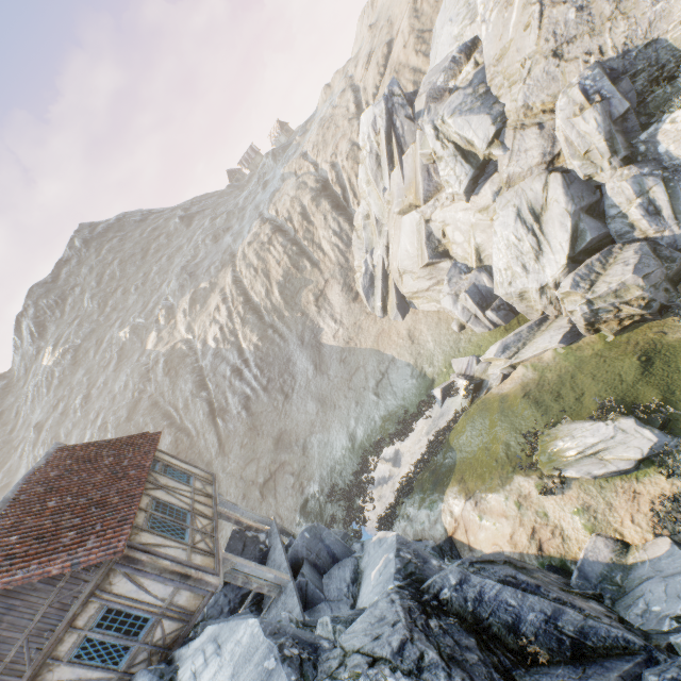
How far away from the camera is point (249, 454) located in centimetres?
3178

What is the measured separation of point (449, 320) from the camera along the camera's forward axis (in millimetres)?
23453

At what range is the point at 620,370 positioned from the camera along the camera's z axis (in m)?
12.8

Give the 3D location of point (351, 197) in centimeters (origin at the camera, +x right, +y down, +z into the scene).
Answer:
(119, -1518, 3612)

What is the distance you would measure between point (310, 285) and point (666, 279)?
2944 cm

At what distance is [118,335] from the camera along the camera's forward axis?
64.4 meters

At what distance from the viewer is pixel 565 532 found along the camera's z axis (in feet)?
35.3

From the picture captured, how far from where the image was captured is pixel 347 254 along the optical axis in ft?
115

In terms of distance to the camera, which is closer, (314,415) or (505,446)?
(505,446)

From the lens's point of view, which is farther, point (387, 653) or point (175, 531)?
point (175, 531)

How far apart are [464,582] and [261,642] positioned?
463cm

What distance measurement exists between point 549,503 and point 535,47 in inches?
773

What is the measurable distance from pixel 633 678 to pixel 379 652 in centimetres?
373

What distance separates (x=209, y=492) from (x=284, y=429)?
17.4 m

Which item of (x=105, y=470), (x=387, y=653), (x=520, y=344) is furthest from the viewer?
(x=520, y=344)

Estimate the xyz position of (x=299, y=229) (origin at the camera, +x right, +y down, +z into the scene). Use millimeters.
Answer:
(-4948, -13430, 41125)

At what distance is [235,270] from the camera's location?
5091 centimetres

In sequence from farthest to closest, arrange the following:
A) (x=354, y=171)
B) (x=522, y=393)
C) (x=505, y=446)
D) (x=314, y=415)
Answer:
(x=354, y=171) > (x=314, y=415) > (x=522, y=393) > (x=505, y=446)

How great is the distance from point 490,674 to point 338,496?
60.0 feet

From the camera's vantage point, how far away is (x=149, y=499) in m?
11.3

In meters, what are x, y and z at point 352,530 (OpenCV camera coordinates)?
(0.75, 11.58, 20.77)

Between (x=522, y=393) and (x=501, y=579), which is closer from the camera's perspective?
(x=501, y=579)

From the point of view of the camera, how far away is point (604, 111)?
43.9 ft
